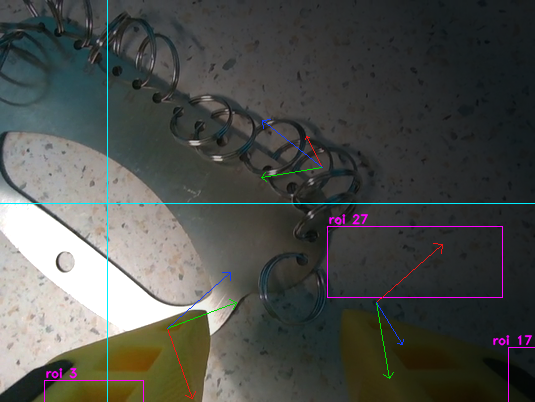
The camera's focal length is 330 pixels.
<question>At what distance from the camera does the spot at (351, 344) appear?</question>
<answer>8.2 cm</answer>
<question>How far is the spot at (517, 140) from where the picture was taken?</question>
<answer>10.8 cm</answer>
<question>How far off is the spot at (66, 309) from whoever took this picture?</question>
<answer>12.1 cm</answer>
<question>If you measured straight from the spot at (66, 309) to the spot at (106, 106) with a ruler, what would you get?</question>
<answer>7.8 cm</answer>
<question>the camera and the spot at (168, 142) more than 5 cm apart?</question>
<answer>Yep</answer>
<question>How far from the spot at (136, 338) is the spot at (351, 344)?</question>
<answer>5.2 cm</answer>
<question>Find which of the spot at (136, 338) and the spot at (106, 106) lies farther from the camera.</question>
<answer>The spot at (106, 106)</answer>
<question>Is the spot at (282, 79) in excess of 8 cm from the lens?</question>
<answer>Yep</answer>
